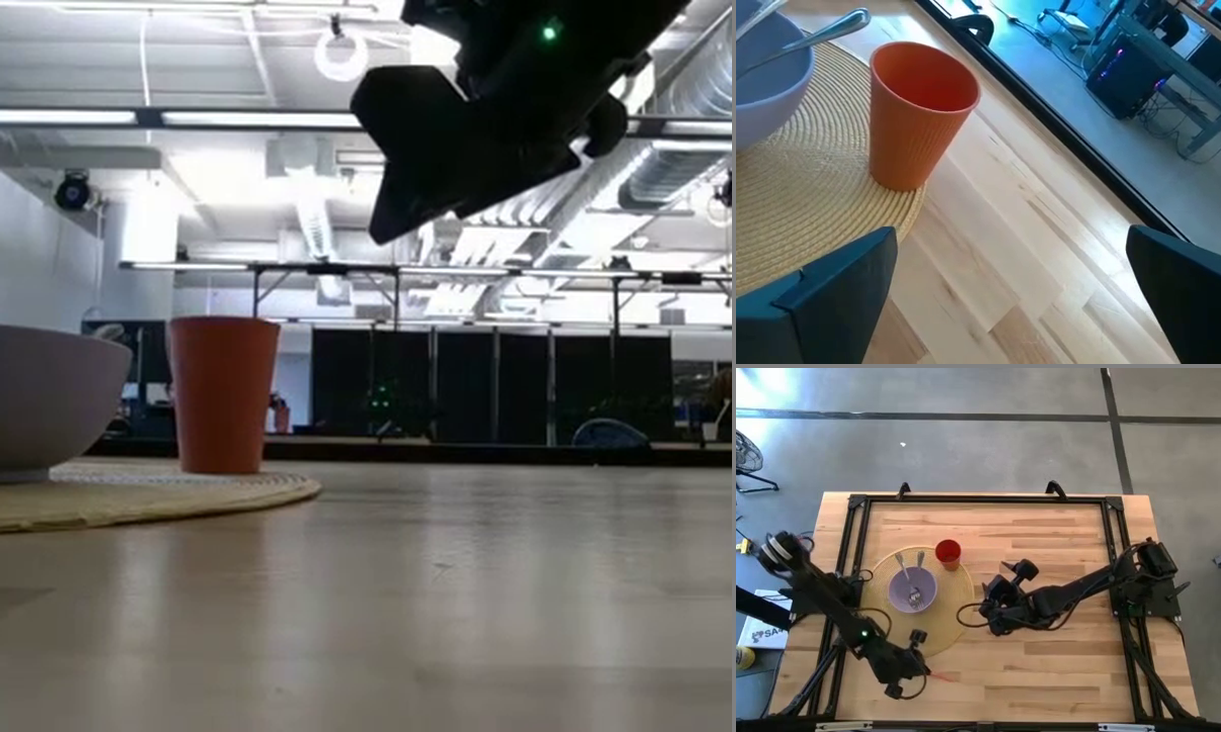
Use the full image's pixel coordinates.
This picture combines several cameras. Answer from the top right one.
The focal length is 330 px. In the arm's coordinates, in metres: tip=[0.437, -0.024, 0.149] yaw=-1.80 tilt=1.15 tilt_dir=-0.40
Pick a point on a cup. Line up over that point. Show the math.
Cup: pixel (918, 115)
Spot straight below the gripper: (917, 362)
Error right in the image ≈ -0.040 m
Error up in the image ≈ 0.119 m
Image right, in the arm's axes = (cos(yaw), sin(yaw)) = (cos(-1.80), sin(-1.80)) = (-0.227, -0.974)
Image up, in the arm's axes = (-sin(yaw), cos(yaw)) = (0.974, -0.227)
Move = error right * image right + error up * image up = -0.040 * (-0.227, -0.974) + 0.119 * (0.974, -0.227) = (0.125, 0.012) m
Target = tip + move = (0.437, -0.024) + (0.125, 0.012) = (0.562, -0.012) m
Distance to move = sqrt(0.125^2 + 0.012^2) = 0.126 m
Lined up before moving (within 0.02 m)? 0.126 >= 0.02, so no
